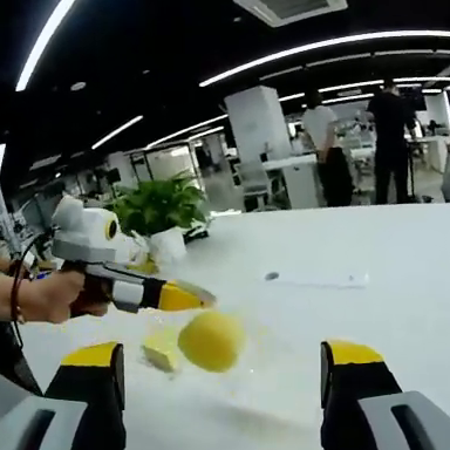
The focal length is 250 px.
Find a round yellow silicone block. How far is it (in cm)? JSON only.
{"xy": [213, 338], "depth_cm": 25.9}
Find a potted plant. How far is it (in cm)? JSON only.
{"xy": [156, 211], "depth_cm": 81.6}
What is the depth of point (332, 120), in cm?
219.3
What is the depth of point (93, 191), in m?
5.606
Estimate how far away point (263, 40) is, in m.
2.831
